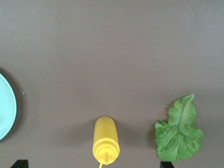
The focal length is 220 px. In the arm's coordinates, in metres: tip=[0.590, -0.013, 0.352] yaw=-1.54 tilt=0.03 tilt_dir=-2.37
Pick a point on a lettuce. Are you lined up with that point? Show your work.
Lettuce: at (178, 130)
Spot straight below the gripper: (101, 89)
Gap right in the image: about 0.180 m
Gap up in the image: about -0.102 m
Image right, in the arm's axes = (cos(yaw), sin(yaw)) = (cos(-1.54), sin(-1.54)) = (0.031, -1.000)
Image up, in the arm's axes = (-sin(yaw), cos(yaw)) = (1.000, 0.031)
Move = gap right * image right + gap up * image up = 0.180 * (0.031, -1.000) + (-0.102) * (1.000, 0.031) = (-0.096, -0.183) m
Target = tip + move = (0.590, -0.013) + (-0.096, -0.183) = (0.494, -0.196) m
Distance to move = sqrt((-0.096)^2 + (-0.183)^2) = 0.207 m
Lined up (within 0.02 m)? 0.207 >= 0.02, so no
